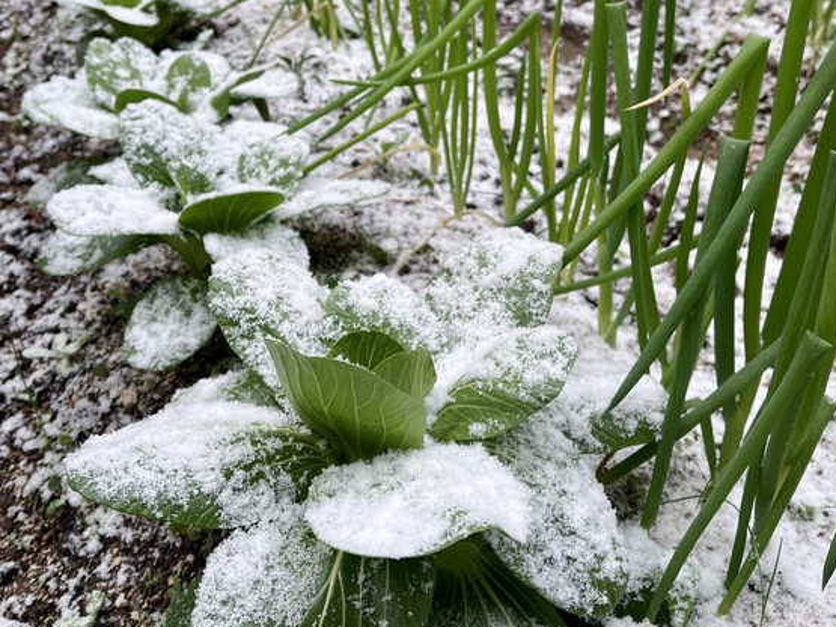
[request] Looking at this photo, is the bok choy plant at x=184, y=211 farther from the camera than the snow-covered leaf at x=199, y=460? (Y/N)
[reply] Y
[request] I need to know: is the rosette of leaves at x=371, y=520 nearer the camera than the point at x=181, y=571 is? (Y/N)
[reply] Y
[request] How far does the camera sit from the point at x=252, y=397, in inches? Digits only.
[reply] 25
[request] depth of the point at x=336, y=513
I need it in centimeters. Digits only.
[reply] 52
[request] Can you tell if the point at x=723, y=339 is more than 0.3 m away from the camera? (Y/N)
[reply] Y
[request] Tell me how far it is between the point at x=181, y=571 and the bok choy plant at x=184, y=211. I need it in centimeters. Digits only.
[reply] 22
